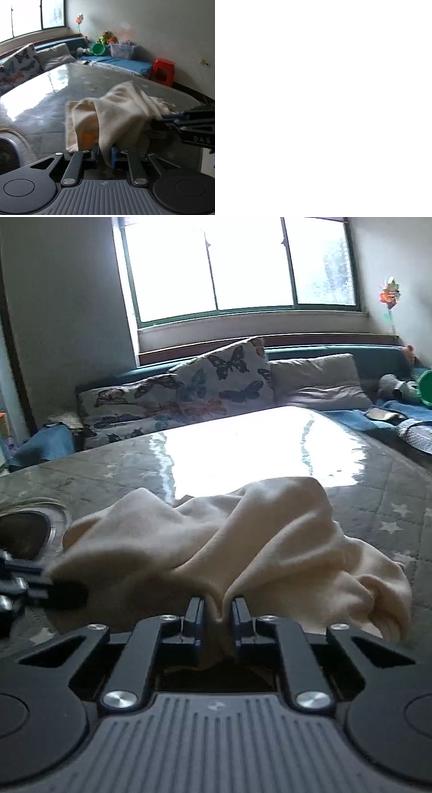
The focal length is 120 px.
Give me the range from the camera to the spot at pixel (106, 36). [feet]
=> 7ft.
Give me the range from the camera to the spot at pixel (181, 81). [feet]
=> 6ft.
Give me the range from the camera to the spot at pixel (194, 68). [feet]
=> 5ft.
Give me the range from the camera to the spot at pixel (76, 23). [feet]
=> 8ft.
Identify the one closer to the camera: the spot at pixel (153, 27) or the spot at pixel (96, 176).
=> The spot at pixel (96, 176).
What is the true 3D distance from the cream cloth at (117, 112) to the spot at pixel (181, 81), in feet?
=> 7ft.
